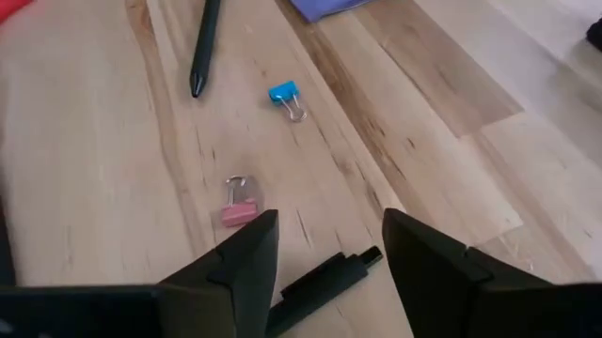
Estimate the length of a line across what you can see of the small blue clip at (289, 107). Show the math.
True size: about 2.3 cm
Edge pixels: (280, 84), (295, 121)
Size in the image = sqrt((295 - 280)^2 + (121 - 84)^2) = 40 px
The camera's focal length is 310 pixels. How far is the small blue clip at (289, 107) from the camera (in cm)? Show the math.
Depth = focal length * true size / size in the image = 310 * 2.3 / 40 = 17.8 cm
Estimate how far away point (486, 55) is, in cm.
18.2
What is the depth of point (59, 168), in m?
0.158
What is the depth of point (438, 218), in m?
0.134
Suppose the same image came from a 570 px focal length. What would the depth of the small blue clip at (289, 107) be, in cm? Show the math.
Depth = focal length * true size / size in the image = 570 * 2.3 / 40 = 32.8 cm
